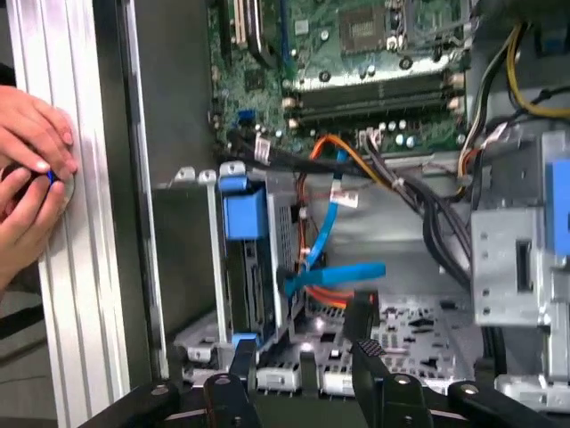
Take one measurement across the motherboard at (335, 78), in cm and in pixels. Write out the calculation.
Physical size ≈ 24.3 cm
Opposite edges: (212, 78), (464, 78)
Size in the image = 464 - 212 = 252 px
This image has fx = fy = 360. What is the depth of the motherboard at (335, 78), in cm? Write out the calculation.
Depth = focal length × physical size / size in the image = 360 × 24.3 / 252 = 34.7 cm
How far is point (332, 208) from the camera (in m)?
0.302
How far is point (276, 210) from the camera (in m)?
0.241
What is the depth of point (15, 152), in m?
0.406
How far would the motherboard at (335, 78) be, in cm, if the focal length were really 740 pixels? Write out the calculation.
Depth = focal length × physical size / size in the image = 740 × 24.3 / 252 = 71.4 cm
